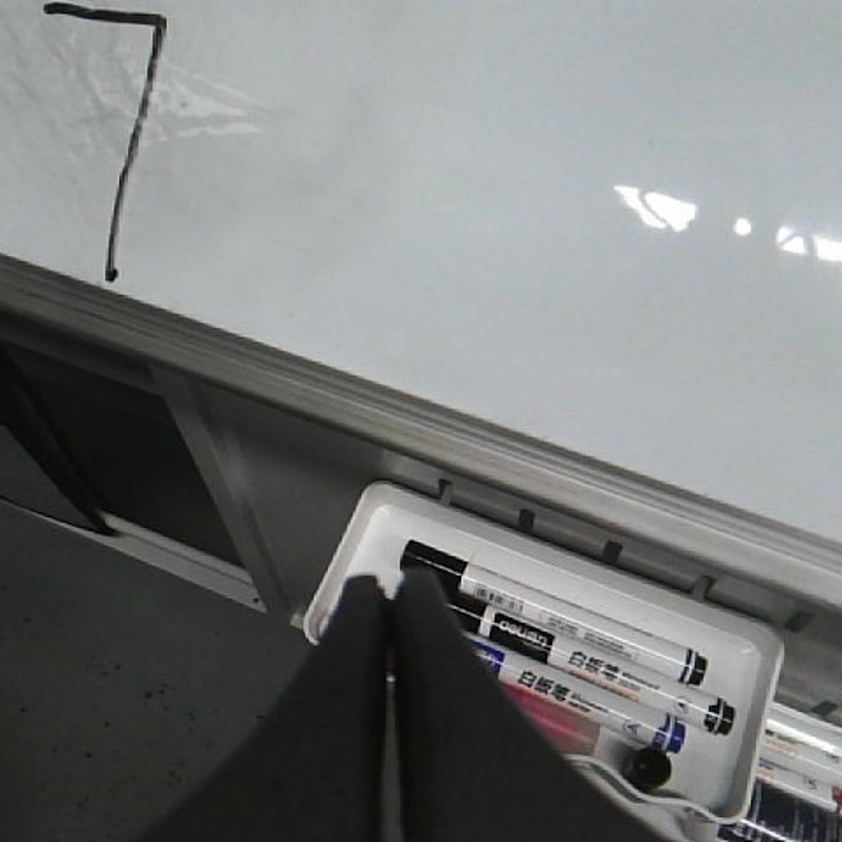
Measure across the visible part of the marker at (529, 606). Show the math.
Physical size: about 14.3 cm
Edge pixels: (402, 556), (704, 675)
Size in pixels = sqrt((704 - 402)^2 + (675 - 556)^2) = 325 px
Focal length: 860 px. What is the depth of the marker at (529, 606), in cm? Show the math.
Depth = focal length * physical size / size in pixels = 860 * 14.3 / 325 = 37.8 cm
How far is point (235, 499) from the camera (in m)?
0.50
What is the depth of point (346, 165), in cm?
26.4
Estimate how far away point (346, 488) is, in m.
0.45
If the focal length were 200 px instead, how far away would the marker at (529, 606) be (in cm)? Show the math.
Depth = focal length * physical size / size in pixels = 200 * 14.3 / 325 = 8.8 cm
